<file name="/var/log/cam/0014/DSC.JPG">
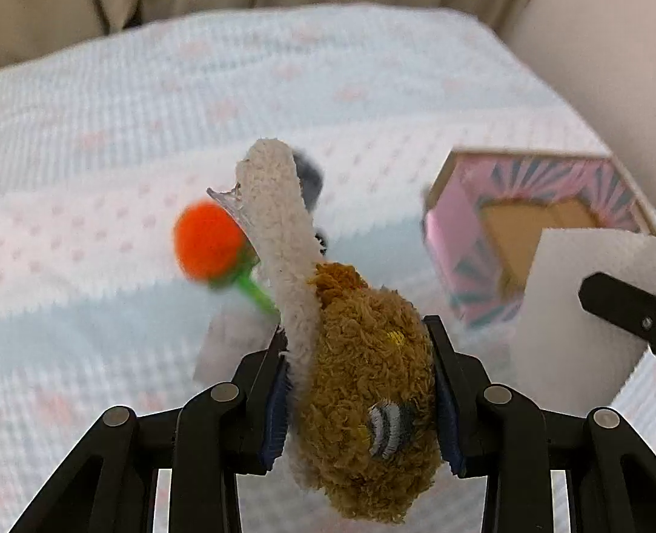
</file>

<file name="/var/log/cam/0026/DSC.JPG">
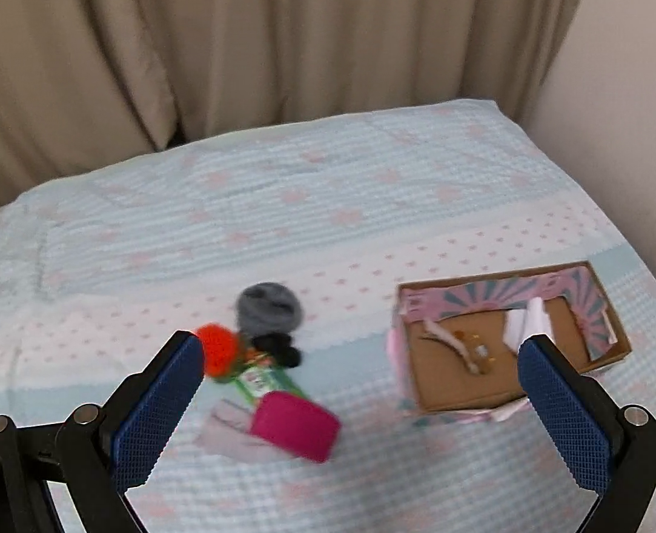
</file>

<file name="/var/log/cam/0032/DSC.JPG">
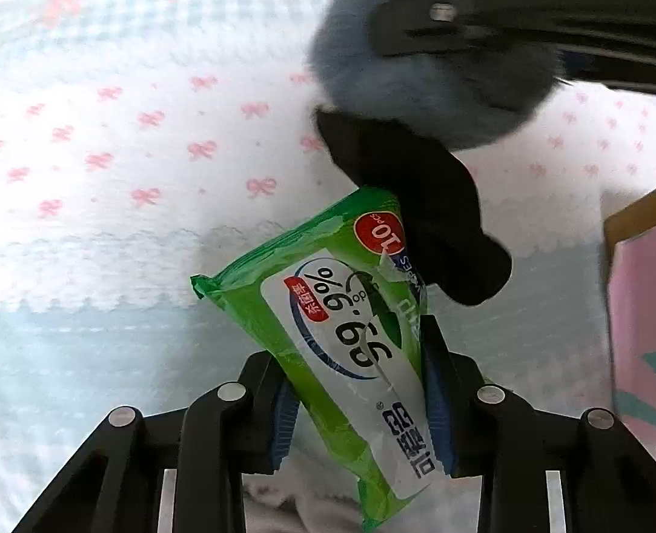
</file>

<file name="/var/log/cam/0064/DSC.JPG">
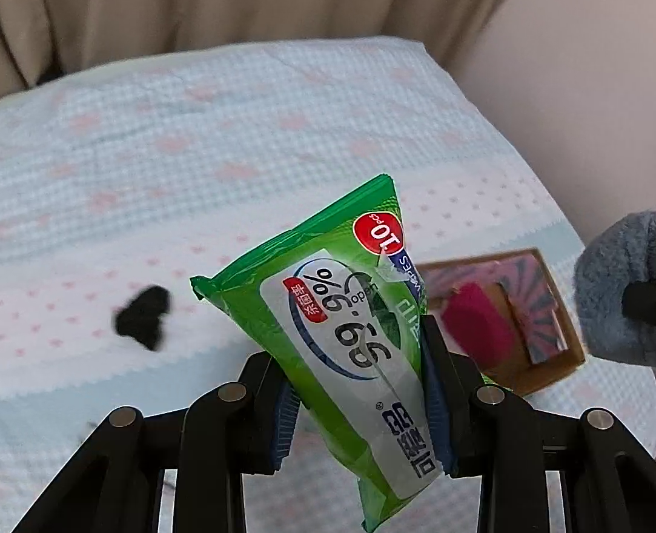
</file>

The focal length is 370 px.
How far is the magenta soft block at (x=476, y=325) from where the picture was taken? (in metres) 0.432 m
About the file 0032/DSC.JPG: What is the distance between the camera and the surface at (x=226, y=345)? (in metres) 0.158 m
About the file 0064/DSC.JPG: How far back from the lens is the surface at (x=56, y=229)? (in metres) 0.442 m
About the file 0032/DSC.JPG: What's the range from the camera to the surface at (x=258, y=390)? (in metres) 0.092 m
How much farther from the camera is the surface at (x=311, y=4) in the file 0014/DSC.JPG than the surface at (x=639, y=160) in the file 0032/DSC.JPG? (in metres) 0.479 m
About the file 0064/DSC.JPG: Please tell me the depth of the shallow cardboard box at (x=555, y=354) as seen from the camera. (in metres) 0.423 m
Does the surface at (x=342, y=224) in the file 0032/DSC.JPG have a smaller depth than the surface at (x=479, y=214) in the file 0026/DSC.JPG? yep
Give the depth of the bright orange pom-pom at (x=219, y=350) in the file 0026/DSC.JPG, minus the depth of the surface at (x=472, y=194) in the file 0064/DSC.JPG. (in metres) -0.115 m
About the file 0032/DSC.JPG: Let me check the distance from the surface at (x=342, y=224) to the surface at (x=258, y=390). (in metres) 0.051 m
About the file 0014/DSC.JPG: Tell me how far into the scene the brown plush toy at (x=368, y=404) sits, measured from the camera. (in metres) 0.085 m
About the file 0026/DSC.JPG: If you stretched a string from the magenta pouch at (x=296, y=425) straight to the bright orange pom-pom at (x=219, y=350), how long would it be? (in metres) 0.153 m
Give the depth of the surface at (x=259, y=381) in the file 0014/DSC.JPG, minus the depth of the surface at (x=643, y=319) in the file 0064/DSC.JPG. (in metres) -0.038 m
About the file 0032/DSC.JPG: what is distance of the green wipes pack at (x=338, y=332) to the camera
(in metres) 0.100 m
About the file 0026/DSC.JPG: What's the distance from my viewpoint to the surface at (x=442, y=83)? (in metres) 0.921 m
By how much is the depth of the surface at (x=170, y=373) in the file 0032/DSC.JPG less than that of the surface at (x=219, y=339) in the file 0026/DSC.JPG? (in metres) 0.360 m
